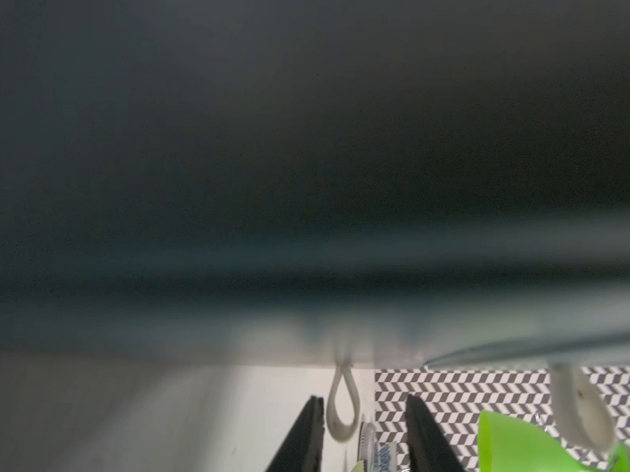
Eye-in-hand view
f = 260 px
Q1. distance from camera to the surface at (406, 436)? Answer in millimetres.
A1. It's 689 millimetres away.

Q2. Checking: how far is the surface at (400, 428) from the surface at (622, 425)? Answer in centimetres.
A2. Roughly 55.6 centimetres.

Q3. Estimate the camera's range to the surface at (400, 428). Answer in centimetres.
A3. I'd estimate 70.0 centimetres.

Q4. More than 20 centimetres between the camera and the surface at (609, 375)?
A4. yes

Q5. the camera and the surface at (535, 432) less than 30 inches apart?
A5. yes

